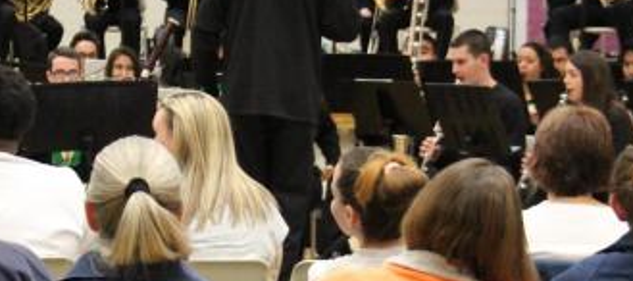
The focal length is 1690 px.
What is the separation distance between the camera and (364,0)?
11.3 m

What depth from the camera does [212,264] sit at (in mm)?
4481

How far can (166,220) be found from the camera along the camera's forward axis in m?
2.91

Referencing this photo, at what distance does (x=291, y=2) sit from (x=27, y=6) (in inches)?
174

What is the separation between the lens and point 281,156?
275 inches

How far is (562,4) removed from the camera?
1185cm

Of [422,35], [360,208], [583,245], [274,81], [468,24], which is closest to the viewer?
[360,208]

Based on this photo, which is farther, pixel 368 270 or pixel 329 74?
pixel 329 74

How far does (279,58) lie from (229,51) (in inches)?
9.3

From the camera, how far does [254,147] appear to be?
22.9 ft

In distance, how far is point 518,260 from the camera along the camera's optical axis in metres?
3.04

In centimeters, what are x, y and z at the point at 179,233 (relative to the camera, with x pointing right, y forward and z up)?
(-24, 293, -16)

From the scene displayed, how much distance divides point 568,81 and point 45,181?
12.2 feet

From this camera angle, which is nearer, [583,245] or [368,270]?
[368,270]

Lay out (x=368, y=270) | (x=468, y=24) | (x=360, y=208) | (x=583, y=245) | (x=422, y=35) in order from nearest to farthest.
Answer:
(x=368, y=270) → (x=360, y=208) → (x=583, y=245) → (x=422, y=35) → (x=468, y=24)

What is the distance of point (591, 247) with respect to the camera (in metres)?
4.32

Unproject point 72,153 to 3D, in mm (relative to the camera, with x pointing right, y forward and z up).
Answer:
(-1083, 7465, -55)

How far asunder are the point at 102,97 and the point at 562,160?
288 centimetres

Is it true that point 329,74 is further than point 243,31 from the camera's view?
Yes

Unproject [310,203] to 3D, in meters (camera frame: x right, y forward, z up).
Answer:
(-0.03, 7.48, -0.28)

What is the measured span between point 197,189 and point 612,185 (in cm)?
164

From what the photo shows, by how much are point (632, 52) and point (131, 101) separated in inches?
130

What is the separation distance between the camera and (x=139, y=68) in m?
9.07
